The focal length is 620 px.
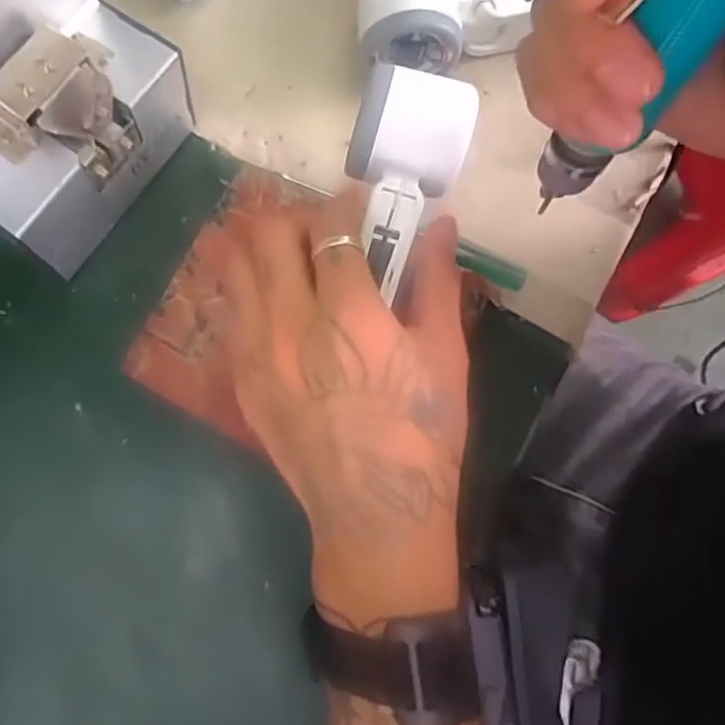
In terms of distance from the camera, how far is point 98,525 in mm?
321

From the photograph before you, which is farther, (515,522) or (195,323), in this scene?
(515,522)

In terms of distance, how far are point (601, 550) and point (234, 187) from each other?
13.81 inches

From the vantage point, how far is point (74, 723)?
12.14 inches

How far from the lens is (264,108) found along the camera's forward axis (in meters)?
0.366

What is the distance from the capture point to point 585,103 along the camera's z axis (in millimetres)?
196

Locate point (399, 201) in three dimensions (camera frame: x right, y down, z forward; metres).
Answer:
(0.016, -0.076, 0.286)

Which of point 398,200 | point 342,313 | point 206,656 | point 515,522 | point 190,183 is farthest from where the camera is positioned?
point 515,522

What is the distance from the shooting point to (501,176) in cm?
38.2

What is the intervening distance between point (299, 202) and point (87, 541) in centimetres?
20.8

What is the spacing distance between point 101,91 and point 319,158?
13.7 centimetres

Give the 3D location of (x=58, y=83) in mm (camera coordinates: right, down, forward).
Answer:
(-137, -126, 248)

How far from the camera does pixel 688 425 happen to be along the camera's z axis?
0.484 m

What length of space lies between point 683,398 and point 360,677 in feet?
1.184

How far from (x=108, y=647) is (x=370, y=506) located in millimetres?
170

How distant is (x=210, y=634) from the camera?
0.318m

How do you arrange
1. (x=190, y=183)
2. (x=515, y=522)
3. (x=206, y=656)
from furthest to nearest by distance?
(x=515, y=522), (x=190, y=183), (x=206, y=656)

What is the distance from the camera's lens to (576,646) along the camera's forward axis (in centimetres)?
44.9

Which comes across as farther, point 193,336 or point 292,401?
point 193,336

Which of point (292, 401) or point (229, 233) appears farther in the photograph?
point (229, 233)

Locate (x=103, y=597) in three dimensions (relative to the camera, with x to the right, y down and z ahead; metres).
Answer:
(-0.133, 0.117, 0.316)

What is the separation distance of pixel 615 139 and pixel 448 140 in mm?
108

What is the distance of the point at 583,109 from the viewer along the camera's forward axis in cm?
19.8
